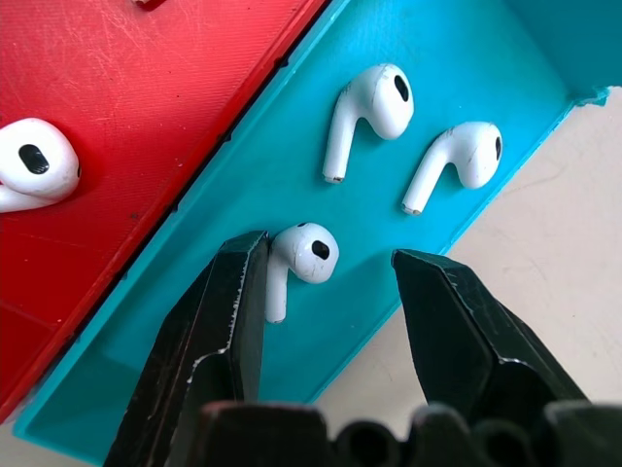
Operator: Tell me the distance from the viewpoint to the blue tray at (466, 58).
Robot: Roughly 102 millimetres from the viewpoint.
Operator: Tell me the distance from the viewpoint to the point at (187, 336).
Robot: Roughly 63 millimetres from the viewpoint.
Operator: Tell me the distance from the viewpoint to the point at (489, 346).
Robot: Roughly 63 millimetres from the viewpoint.
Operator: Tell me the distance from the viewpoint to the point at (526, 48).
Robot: Roughly 105 millimetres from the viewpoint.
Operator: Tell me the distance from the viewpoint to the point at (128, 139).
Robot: Roughly 87 millimetres from the viewpoint.
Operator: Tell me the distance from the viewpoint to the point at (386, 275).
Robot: Roughly 113 millimetres from the viewpoint.
